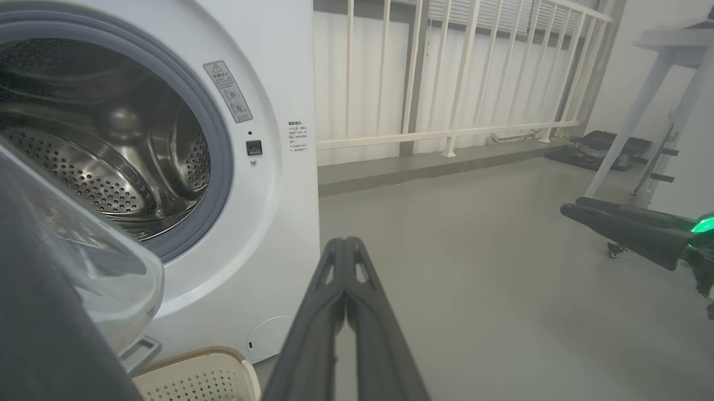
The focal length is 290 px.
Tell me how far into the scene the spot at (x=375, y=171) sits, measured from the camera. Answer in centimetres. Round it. The range from the camera to the spot at (x=375, y=171) is 159 cm.
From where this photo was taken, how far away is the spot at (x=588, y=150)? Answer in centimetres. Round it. The spot at (x=588, y=150) has a depth from the camera of 203 cm.
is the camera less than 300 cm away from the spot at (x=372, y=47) yes
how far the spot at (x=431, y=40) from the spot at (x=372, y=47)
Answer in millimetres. As the crow flies, the spot at (x=431, y=40) to the spot at (x=372, y=47) is 287 mm.
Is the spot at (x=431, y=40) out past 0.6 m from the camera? yes
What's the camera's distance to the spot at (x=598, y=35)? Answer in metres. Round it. The distance from the camera to the spot at (x=598, y=35) is 1.79 m.
